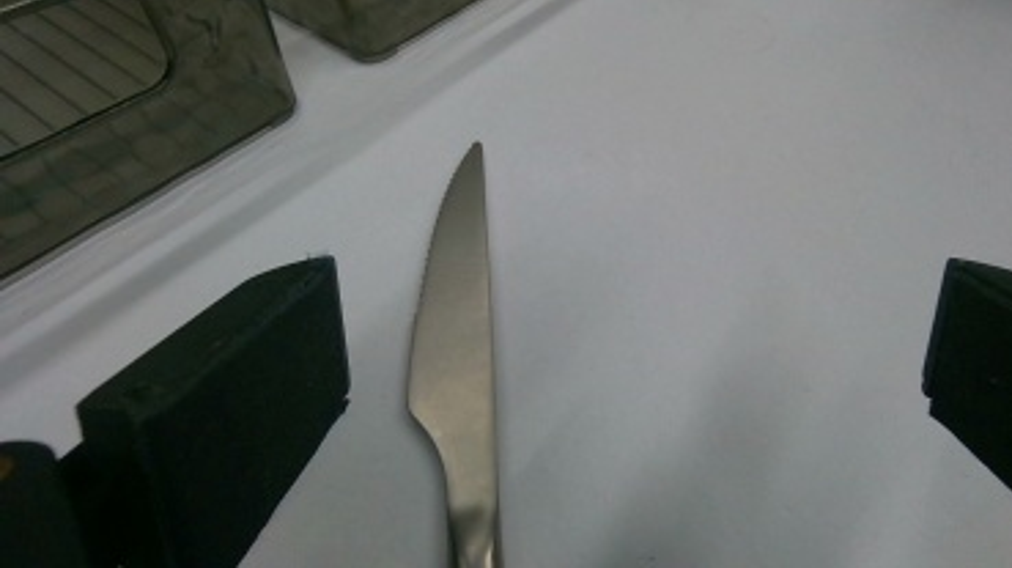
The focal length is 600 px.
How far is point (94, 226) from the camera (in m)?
0.17
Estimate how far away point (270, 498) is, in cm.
7.3
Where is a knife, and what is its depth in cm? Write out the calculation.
Location: (451, 369)
Opposite edges: (413, 358), (492, 355)
Apparent size = √((492 - 413)² + (358 - 355)²) = 79 px
Real size ≈ 2.0 cm
Distance = focal length × real size / apparent size = 600 × 2.0 / 79 = 15.2 cm
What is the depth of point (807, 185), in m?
0.21
